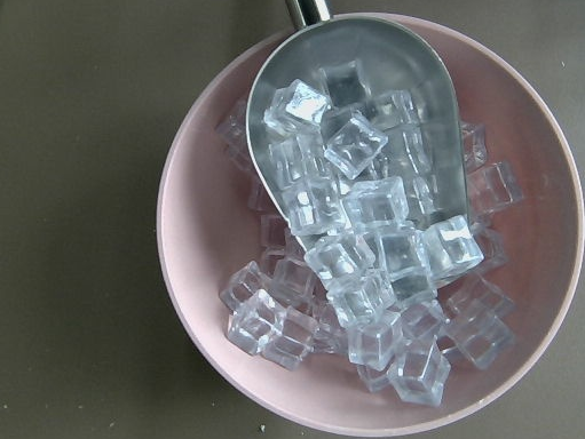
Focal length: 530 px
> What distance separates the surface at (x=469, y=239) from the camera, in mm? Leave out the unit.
249
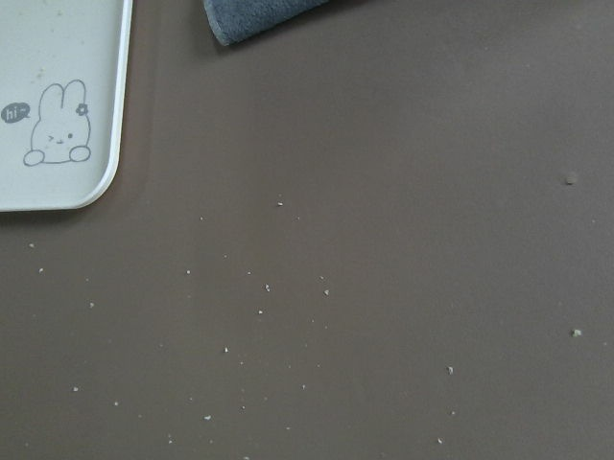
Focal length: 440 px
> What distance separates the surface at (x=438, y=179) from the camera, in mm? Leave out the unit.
246
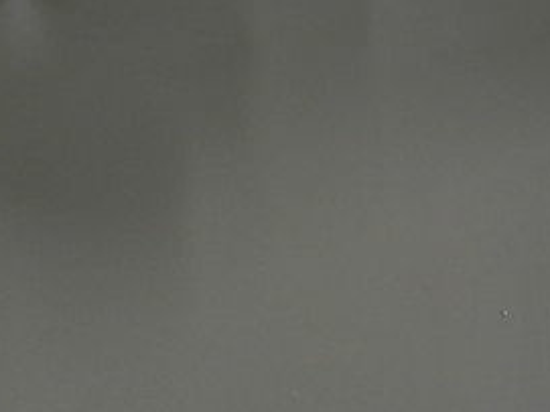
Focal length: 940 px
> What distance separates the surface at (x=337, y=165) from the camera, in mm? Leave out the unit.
417
